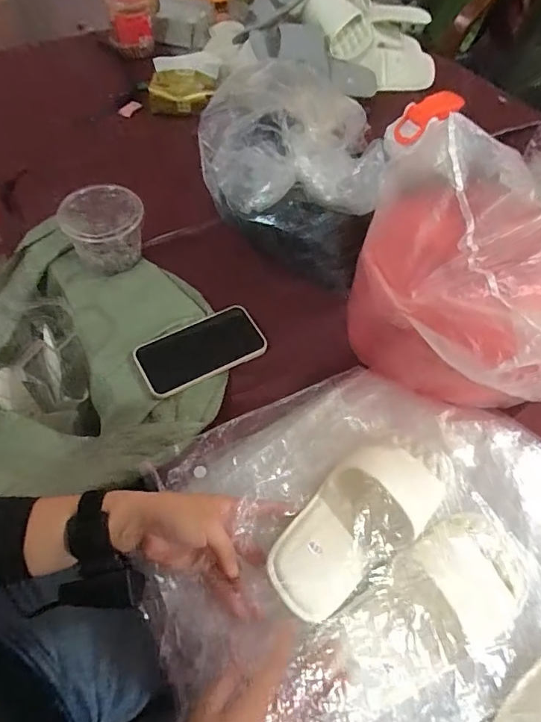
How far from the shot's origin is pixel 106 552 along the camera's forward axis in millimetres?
390

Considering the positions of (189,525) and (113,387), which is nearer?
(189,525)

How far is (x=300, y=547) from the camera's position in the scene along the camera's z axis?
16.56 inches

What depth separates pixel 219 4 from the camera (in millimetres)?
1108

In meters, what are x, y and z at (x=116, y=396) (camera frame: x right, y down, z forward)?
(-0.192, 0.044, 0.554)

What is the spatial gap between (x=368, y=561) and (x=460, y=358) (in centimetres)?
20.9

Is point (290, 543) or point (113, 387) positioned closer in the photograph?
point (290, 543)

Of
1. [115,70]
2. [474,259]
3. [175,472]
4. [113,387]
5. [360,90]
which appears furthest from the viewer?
[115,70]

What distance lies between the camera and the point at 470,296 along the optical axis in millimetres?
472

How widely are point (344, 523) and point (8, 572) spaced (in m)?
0.307

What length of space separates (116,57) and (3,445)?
0.836 metres

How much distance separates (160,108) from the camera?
34.21 inches

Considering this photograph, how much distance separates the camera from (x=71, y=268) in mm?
641

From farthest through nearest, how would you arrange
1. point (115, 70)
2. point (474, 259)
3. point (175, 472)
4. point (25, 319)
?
point (115, 70), point (25, 319), point (474, 259), point (175, 472)

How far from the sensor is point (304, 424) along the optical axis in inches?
19.97

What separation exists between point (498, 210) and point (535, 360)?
0.611 feet

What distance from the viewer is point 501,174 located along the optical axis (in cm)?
51.9

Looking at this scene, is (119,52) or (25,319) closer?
(25,319)

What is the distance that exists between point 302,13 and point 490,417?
821 millimetres

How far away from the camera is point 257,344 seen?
23.35 inches

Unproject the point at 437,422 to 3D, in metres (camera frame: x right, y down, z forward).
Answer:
(0.188, 0.072, 0.534)

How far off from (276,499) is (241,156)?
42.5 centimetres

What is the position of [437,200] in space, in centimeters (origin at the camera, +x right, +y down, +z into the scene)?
(18.2, -17.5, 52.5)
